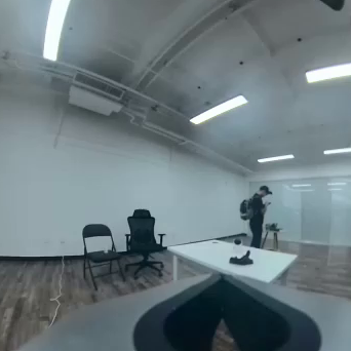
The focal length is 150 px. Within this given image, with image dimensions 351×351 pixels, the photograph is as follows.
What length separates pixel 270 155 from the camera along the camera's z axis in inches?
198.12

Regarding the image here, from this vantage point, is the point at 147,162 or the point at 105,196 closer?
the point at 105,196

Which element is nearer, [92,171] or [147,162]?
[92,171]

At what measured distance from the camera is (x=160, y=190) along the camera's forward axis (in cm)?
368.8

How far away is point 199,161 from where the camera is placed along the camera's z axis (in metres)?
4.515

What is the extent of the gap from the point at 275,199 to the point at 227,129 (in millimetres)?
2967

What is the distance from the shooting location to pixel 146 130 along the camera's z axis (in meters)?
3.642

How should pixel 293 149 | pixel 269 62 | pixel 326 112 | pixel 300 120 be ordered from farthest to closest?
1. pixel 293 149
2. pixel 300 120
3. pixel 326 112
4. pixel 269 62

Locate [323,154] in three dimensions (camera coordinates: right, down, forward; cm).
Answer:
(463.6, -90.4, 356.1)

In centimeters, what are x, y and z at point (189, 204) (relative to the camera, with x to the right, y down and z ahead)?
(35.8, 78.4, 412.1)

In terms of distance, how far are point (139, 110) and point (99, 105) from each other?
2.363 feet

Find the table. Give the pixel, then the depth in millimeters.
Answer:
(270,266), 682 millimeters

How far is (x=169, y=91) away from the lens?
326.5 cm

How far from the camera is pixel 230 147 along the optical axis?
5.216 metres

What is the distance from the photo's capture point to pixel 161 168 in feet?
12.394

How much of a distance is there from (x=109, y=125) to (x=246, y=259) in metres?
3.339

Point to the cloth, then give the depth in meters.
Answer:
(241, 260), 0.763 meters

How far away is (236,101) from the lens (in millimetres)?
2161

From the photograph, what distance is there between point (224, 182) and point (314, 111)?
11.359ft
